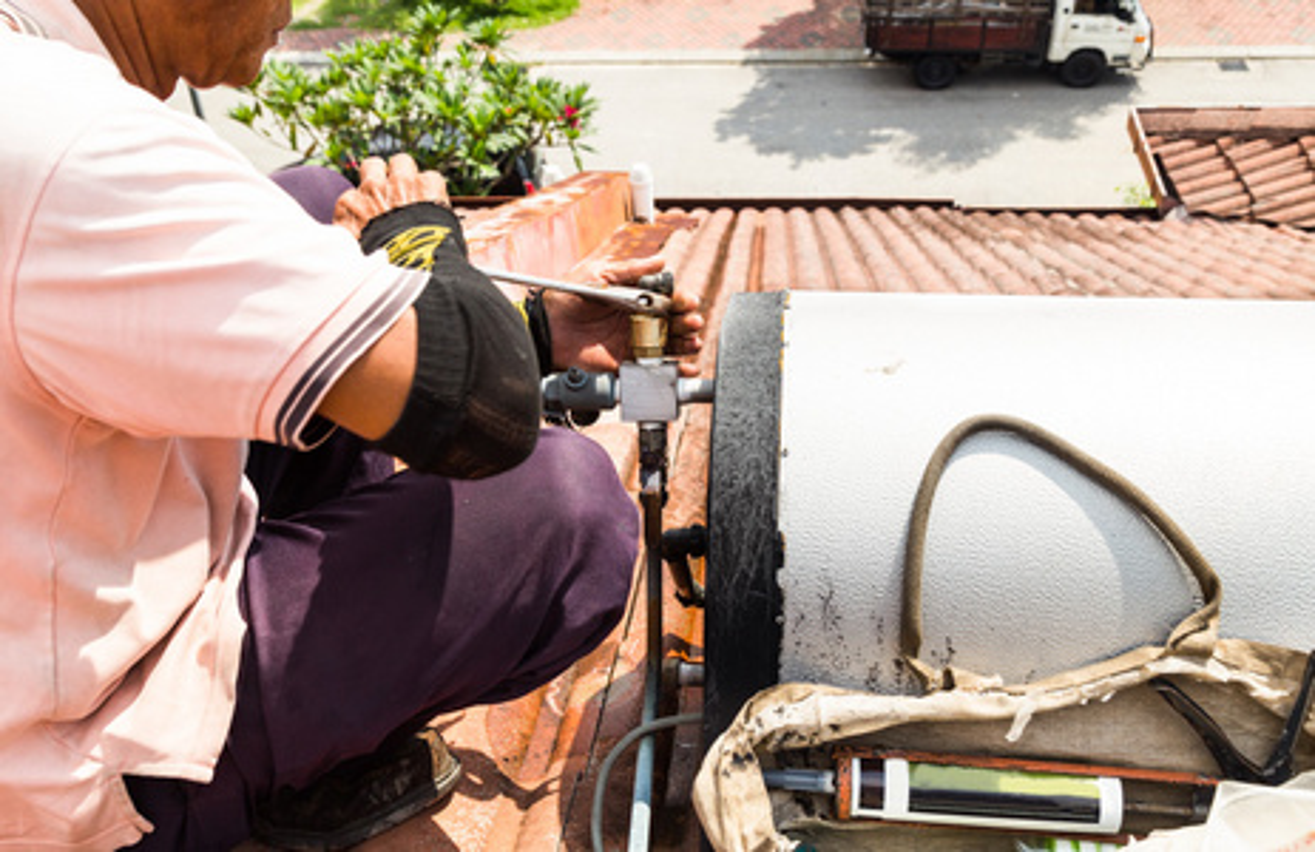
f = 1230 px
### What's the distance to the wrench from the camera position? No need to be exact.
Close to 39 inches.

